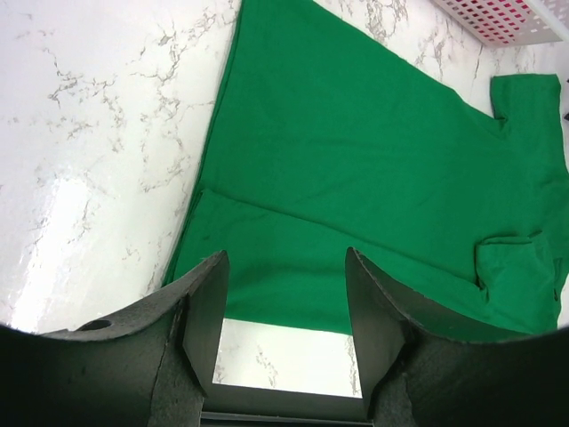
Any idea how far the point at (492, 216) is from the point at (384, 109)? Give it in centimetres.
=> 23.0
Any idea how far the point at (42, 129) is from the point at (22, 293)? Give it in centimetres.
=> 12.2
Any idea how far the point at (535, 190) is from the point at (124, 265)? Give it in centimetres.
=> 56.9
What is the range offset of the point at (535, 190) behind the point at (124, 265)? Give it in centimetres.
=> 24.1
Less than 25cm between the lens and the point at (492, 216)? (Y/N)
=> N.
